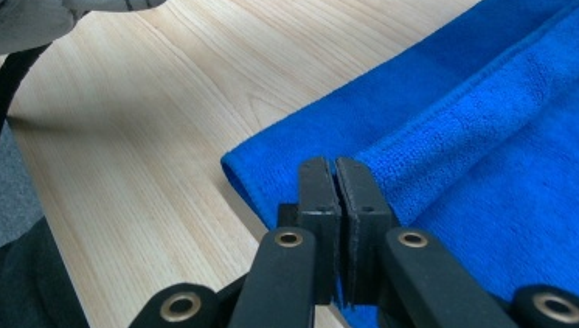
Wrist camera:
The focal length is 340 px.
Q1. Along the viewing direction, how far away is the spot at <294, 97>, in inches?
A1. About 8.5 inches

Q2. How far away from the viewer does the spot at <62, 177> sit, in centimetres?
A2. About 19.1 centimetres

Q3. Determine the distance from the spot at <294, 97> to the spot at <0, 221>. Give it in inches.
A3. About 41.2 inches

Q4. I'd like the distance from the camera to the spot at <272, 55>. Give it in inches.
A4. About 9.5 inches

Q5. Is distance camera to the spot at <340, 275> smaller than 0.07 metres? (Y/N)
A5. N

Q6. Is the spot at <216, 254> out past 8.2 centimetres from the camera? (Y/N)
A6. Y

